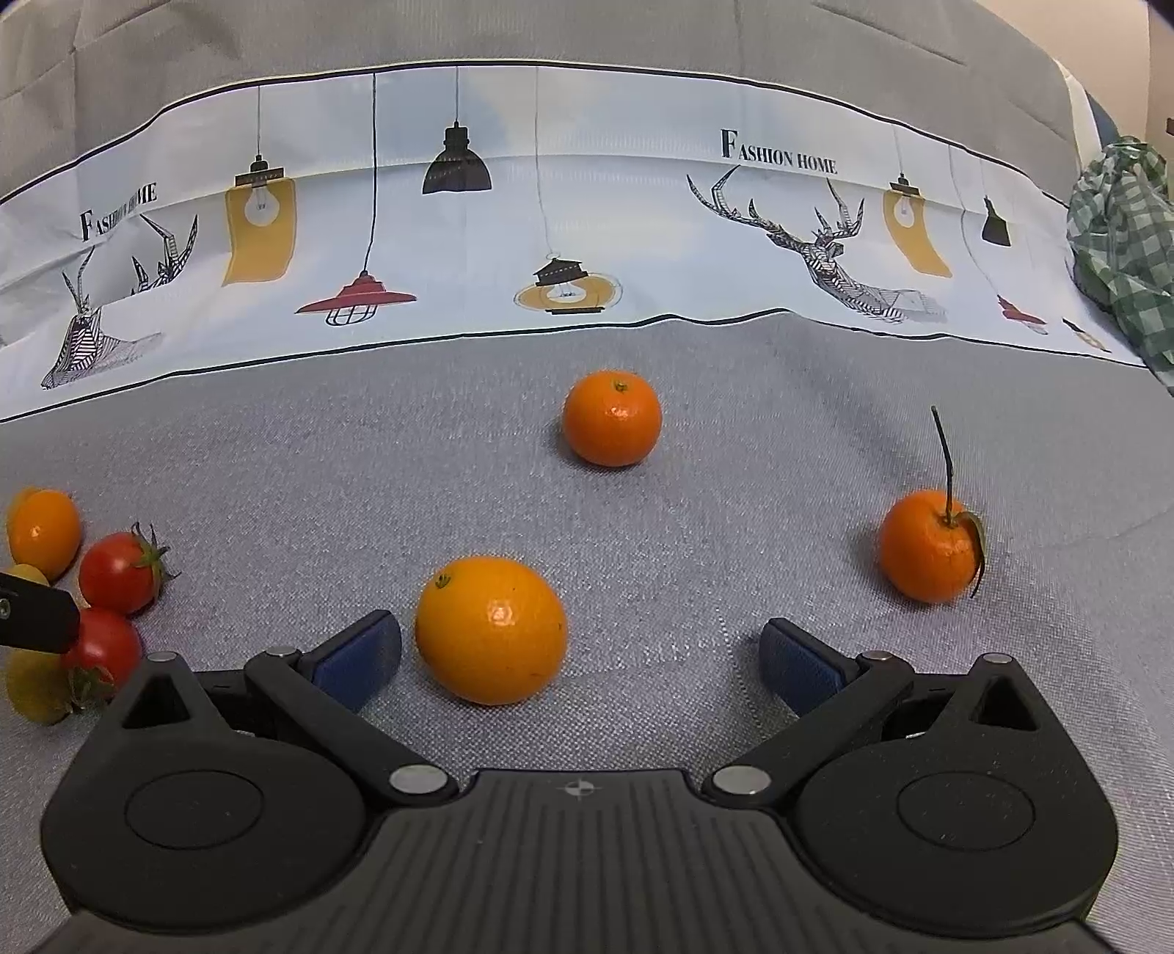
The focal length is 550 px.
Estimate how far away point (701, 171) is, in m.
0.428
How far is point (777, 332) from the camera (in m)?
0.301
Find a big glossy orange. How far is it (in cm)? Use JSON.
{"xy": [489, 629], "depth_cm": 12.2}
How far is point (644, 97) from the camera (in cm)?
39.3
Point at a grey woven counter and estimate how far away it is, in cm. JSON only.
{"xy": [330, 470], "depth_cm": 20.3}
